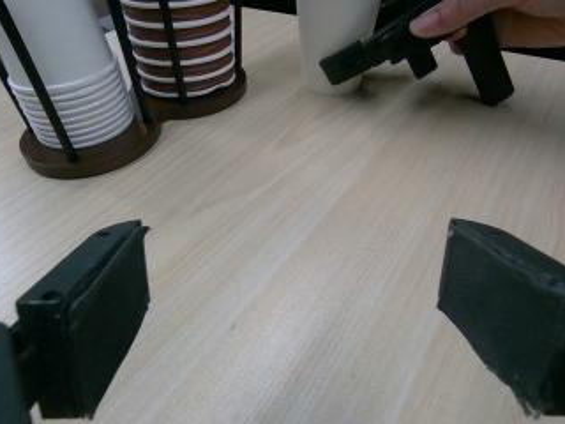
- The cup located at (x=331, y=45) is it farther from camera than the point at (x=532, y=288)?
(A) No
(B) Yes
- B
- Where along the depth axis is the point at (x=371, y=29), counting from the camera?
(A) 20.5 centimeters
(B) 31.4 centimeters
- B
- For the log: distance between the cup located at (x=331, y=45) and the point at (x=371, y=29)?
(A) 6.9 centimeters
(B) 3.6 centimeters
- B
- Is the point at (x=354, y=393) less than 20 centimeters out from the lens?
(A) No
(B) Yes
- B
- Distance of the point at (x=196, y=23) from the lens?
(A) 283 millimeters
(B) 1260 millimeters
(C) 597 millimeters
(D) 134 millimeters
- A
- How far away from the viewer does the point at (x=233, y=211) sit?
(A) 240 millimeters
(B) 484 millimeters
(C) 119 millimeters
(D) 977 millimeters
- A
